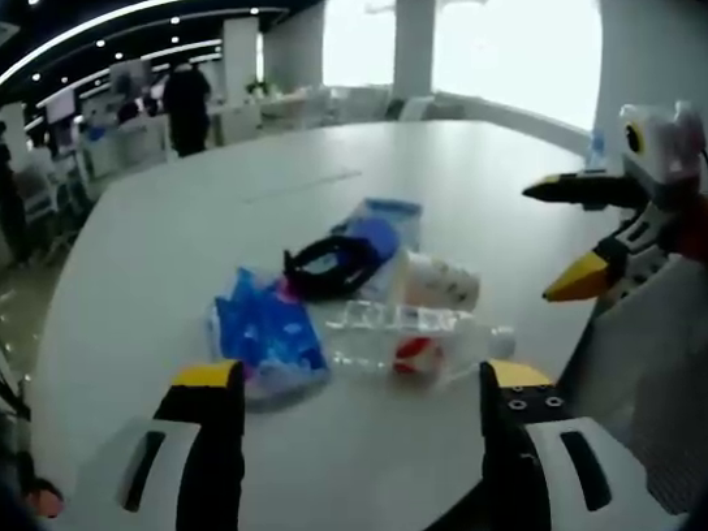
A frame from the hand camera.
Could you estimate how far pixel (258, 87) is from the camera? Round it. 106 in
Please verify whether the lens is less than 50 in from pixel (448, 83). no
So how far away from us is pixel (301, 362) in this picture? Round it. 9 in
